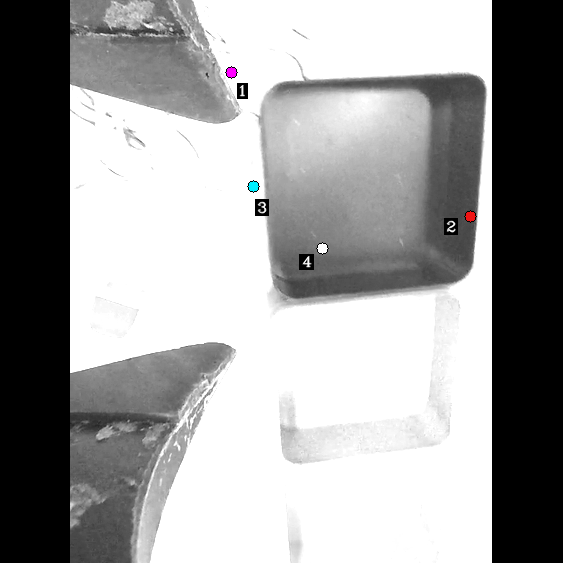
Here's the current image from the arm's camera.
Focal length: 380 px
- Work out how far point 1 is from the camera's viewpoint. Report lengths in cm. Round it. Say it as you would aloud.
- Thirty-two centimetres
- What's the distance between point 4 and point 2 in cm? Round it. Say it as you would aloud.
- Fourteen centimetres
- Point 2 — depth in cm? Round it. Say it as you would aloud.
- Thirty-three centimetres
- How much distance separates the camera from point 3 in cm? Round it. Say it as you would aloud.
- Thirty-six centimetres
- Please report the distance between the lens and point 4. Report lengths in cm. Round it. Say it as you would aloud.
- Thirty-eight centimetres
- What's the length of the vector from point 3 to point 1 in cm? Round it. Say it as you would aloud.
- Ten centimetres
